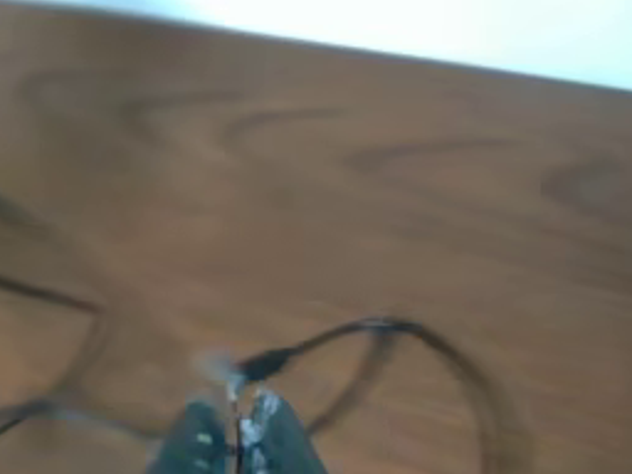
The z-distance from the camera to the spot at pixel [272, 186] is 58.9 centimetres.
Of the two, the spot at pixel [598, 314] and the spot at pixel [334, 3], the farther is the spot at pixel [334, 3].
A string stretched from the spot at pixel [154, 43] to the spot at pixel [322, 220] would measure 24.5 centimetres.
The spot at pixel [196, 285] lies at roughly 55.3 centimetres from the camera.
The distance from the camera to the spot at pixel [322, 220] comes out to 56.8 centimetres.
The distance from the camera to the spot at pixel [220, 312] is 53.9 centimetres.
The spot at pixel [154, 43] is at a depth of 68.5 centimetres.
